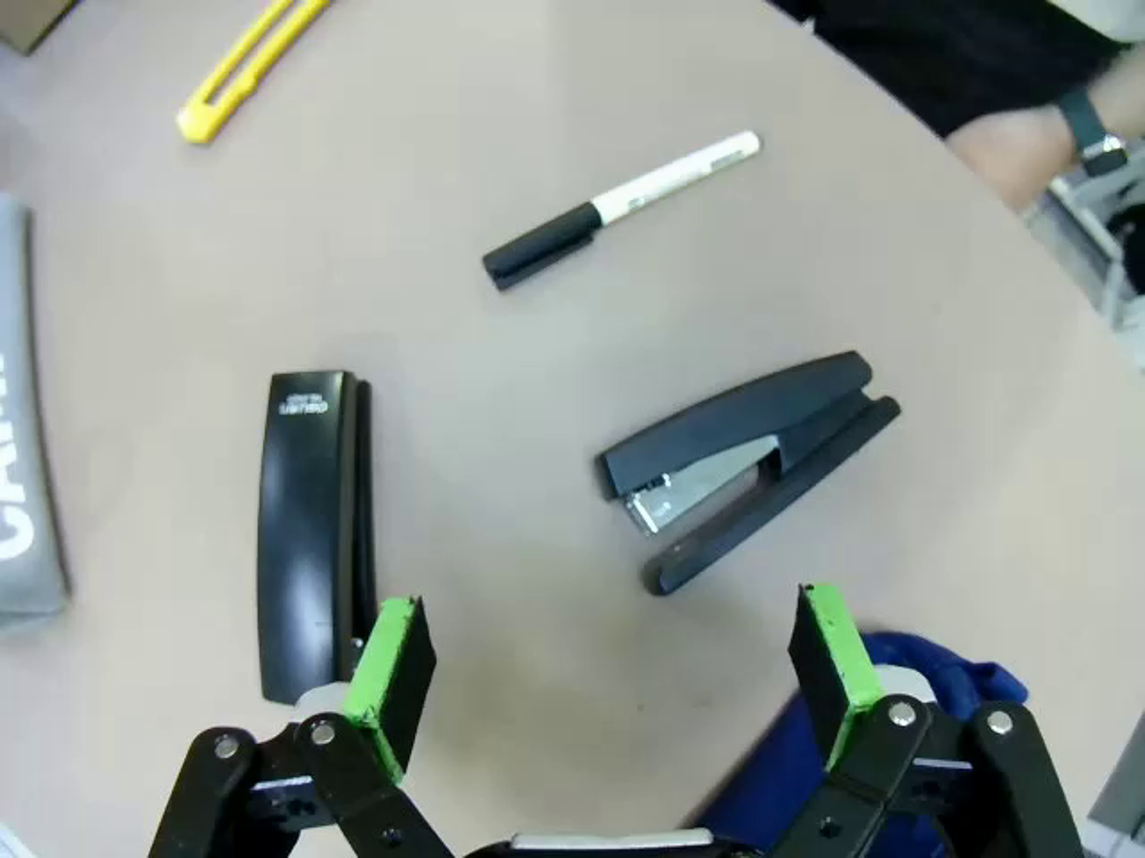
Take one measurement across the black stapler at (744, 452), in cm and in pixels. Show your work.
Actual size ≈ 4.9 cm
Edges: (709, 399), (782, 510)
Size in pixels = √((782 − 709)² + (510 − 399)²) = 133 px
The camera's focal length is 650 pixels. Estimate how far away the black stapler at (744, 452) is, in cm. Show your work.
Depth = focal length × actual size / size in pixels = 650 × 4.9 / 133 = 23.9 cm
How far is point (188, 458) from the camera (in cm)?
23.1
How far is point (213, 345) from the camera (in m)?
0.236
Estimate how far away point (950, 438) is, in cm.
27.0
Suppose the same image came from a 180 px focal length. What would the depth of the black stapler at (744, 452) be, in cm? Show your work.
Depth = focal length × actual size / size in pixels = 180 × 4.9 / 133 = 6.6 cm
